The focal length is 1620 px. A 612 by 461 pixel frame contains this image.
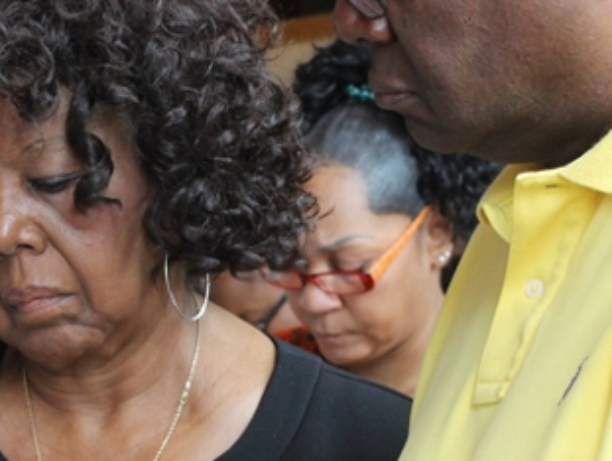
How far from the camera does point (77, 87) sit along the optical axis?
1919 mm

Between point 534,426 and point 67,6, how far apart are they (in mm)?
1008

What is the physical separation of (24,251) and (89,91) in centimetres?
21

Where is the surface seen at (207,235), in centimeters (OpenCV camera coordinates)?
(-12, 1, 196)

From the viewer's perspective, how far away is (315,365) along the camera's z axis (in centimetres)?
203

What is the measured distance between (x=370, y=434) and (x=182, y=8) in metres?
0.57

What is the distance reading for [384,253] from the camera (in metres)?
2.99

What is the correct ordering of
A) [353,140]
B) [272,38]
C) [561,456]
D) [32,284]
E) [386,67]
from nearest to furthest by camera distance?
1. [561,456]
2. [386,67]
3. [32,284]
4. [272,38]
5. [353,140]

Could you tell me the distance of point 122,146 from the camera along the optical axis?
1.97 m

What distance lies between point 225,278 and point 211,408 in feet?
5.85

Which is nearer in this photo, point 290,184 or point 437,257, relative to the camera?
point 290,184

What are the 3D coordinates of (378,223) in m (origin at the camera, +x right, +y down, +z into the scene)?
(0.13, -0.01, 3.02)

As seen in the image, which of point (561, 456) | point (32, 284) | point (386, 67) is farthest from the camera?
point (32, 284)

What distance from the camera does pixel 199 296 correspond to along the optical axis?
209 cm

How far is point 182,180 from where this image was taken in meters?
1.97

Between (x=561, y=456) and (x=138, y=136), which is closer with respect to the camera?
(x=561, y=456)

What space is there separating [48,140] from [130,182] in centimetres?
13

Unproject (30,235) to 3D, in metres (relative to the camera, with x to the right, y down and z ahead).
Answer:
(-0.32, 0.01, 1.85)

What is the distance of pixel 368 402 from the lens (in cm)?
199

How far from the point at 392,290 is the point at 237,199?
1016mm

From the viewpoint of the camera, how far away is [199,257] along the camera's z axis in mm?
2002

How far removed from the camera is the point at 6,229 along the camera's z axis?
185 centimetres

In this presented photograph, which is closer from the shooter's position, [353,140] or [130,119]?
[130,119]
